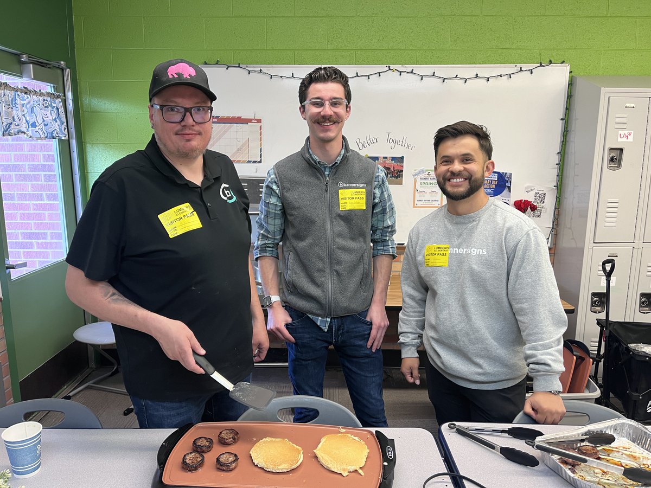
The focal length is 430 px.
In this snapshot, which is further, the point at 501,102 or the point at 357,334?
the point at 501,102

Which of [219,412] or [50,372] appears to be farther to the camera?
[50,372]

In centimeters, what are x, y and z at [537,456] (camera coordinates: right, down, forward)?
(55, 55, 113)

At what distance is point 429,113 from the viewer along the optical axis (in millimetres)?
3145

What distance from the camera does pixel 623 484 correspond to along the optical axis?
3.20ft

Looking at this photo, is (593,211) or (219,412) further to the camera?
(593,211)

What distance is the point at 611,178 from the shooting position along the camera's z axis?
2.84 metres

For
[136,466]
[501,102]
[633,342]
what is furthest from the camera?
[501,102]

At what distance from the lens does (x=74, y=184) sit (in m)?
3.23

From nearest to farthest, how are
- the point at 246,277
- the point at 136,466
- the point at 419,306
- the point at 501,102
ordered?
the point at 136,466, the point at 246,277, the point at 419,306, the point at 501,102

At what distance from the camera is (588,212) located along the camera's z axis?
288 centimetres

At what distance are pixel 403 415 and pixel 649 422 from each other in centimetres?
141

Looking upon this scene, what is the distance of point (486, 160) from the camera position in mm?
1544

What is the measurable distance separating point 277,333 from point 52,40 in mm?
2619

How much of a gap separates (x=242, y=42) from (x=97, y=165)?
4.70ft

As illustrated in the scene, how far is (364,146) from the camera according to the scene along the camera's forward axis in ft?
10.5

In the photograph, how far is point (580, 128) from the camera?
296cm

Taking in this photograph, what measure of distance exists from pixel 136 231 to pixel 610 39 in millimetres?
3451

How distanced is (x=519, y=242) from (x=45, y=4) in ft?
10.6

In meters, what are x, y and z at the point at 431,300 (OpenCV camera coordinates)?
(0.39, 0.21, 1.61)

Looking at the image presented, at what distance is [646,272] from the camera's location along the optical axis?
2926mm

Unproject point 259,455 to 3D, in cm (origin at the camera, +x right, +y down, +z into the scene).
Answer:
(-16, 51, 104)

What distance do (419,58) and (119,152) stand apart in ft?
7.63
